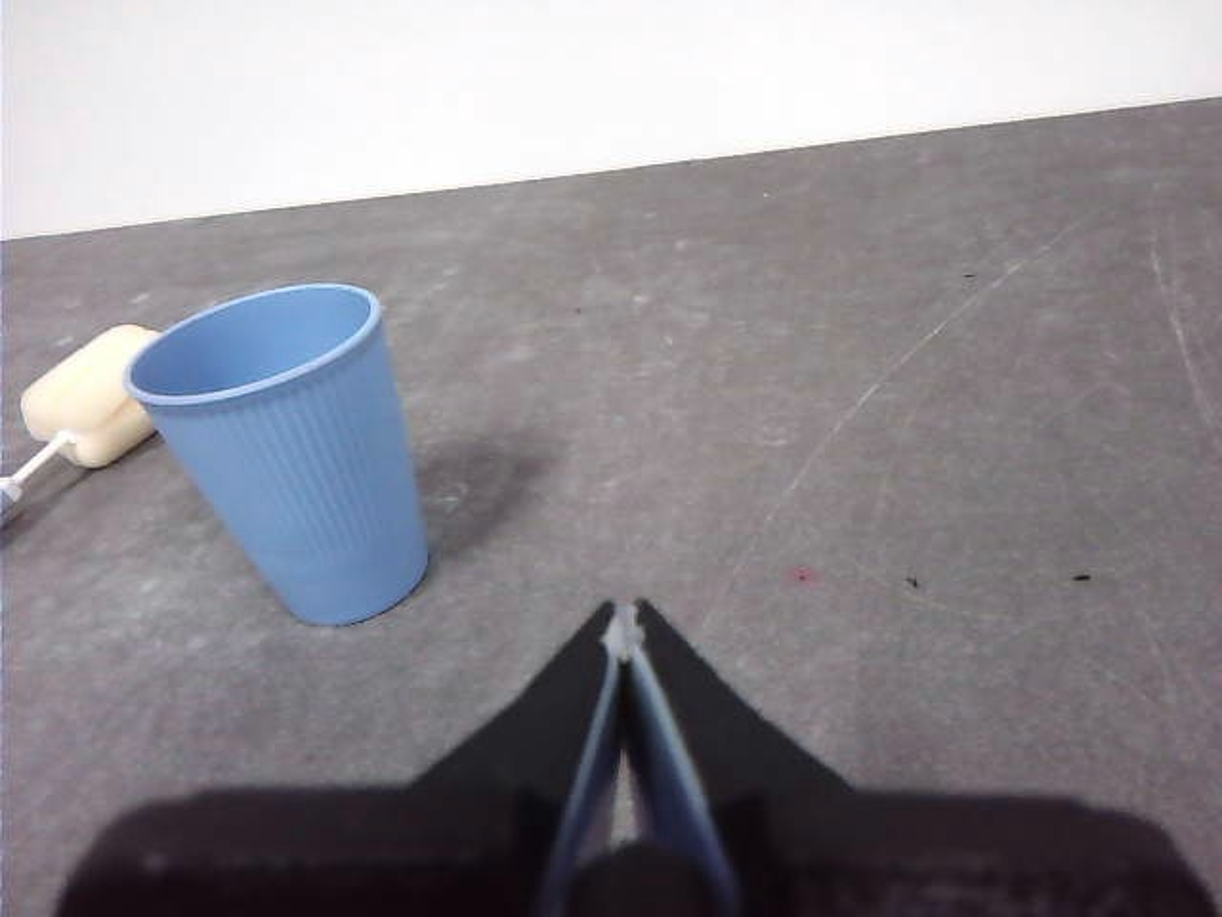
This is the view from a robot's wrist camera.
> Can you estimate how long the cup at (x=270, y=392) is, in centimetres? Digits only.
12.1
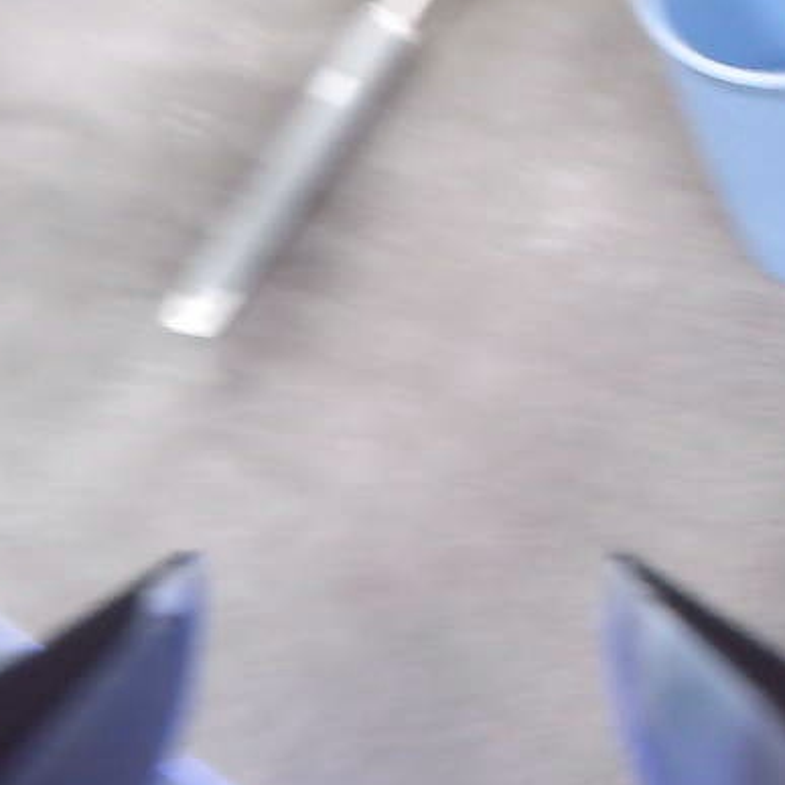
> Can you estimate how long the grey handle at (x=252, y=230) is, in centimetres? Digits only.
16.5
